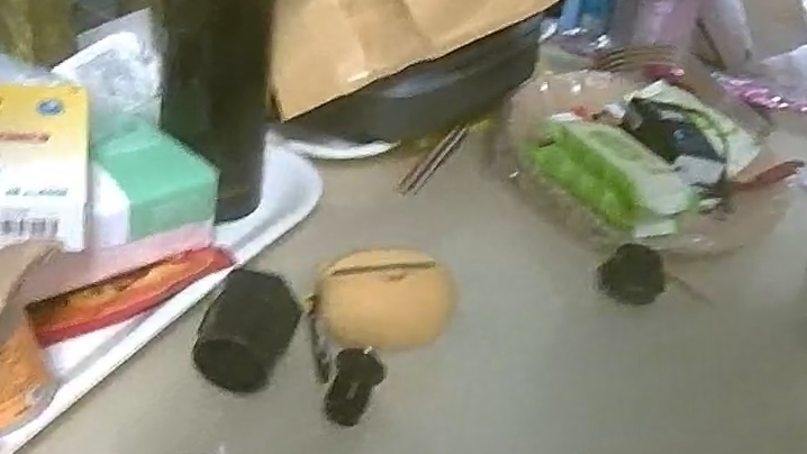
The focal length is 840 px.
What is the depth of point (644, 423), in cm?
40.5
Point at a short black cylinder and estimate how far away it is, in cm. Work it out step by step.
Position in the image: (246, 333)
Endpoints: (218, 388), (274, 275)
Span in the image = √((274 - 218)² + (388 - 275)²) = 126 px
Physical span ≈ 6.0 cm
Distance = focal length × physical span / span in the image = 840 × 6.0 / 126 = 40.0 cm
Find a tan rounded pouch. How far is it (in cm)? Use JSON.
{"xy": [386, 302], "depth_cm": 40.2}
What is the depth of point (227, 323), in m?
0.37
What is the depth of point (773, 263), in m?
0.54
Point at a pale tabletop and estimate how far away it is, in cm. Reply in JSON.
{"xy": [390, 434], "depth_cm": 38.1}
